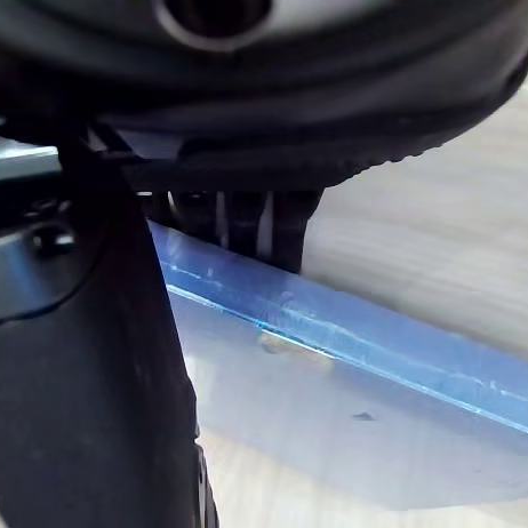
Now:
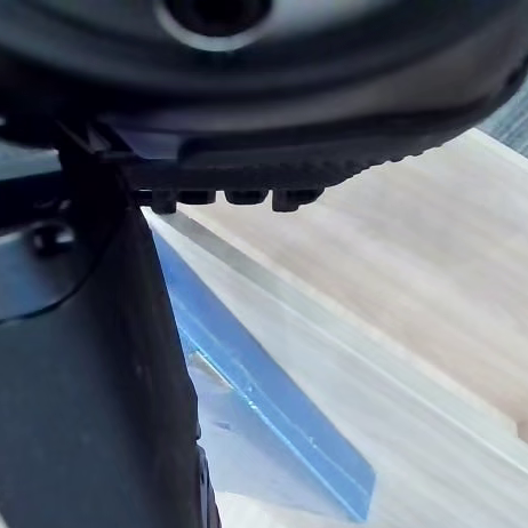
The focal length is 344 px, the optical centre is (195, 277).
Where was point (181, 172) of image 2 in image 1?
on the gripper
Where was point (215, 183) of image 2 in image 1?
on the gripper
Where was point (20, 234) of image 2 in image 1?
on the gripper
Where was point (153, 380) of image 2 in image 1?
on the gripper
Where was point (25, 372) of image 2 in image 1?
on the gripper
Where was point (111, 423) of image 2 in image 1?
on the gripper
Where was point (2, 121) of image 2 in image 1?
on the gripper
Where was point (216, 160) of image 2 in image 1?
on the gripper
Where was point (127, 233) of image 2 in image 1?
on the gripper
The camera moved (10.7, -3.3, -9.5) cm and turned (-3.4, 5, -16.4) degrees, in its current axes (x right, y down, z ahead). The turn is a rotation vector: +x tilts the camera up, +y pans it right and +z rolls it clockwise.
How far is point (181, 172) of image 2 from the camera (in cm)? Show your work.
Match in image 1: it moves with the camera, so can't triangulate
Estimated depth: about 6.5 cm
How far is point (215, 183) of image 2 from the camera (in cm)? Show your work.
Match in image 1: it moves with the camera, so can't triangulate
Estimated depth: about 7.3 cm
